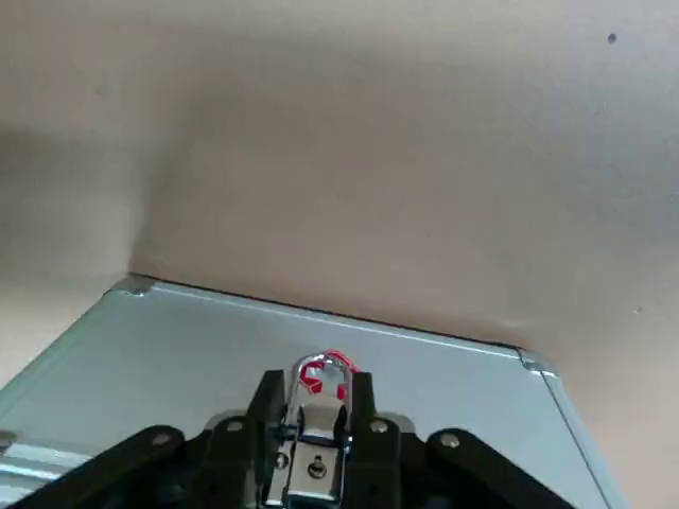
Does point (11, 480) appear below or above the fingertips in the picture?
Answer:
Below.
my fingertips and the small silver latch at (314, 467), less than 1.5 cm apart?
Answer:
No.
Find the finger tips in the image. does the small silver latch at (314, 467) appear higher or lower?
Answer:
Lower.
